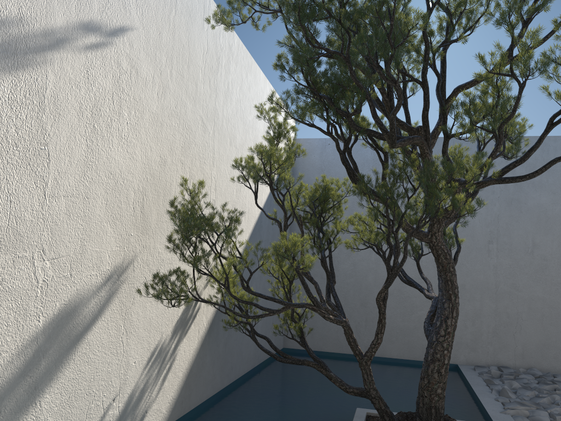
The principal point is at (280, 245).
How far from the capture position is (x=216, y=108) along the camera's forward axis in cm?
373

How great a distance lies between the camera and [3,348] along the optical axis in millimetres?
1796

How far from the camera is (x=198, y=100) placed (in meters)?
3.38

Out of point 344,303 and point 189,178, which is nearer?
point 189,178

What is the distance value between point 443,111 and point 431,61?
28cm

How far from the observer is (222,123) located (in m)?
3.86

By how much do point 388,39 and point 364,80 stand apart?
0.47m

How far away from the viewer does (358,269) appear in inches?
242

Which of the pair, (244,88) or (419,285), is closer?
(419,285)

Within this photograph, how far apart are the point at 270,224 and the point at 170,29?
9.00 feet

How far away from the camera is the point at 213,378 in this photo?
3914mm

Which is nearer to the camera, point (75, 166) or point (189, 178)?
point (75, 166)

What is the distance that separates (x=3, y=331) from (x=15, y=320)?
0.06 metres

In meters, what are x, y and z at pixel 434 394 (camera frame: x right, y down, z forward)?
(0.95, 0.92, 3.00)

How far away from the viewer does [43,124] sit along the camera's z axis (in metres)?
1.94

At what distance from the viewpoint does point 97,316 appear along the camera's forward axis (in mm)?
2351

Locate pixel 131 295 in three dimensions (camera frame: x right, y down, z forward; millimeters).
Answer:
(-813, 271, 2650)

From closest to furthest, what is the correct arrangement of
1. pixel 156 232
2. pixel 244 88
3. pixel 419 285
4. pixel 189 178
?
pixel 156 232, pixel 189 178, pixel 419 285, pixel 244 88

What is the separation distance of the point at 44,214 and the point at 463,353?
16.9ft

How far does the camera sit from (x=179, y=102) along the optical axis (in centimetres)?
311

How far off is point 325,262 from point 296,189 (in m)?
0.58

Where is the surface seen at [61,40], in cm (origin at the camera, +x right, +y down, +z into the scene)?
(-92, -86, 203)

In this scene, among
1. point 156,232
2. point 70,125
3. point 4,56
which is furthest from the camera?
point 156,232
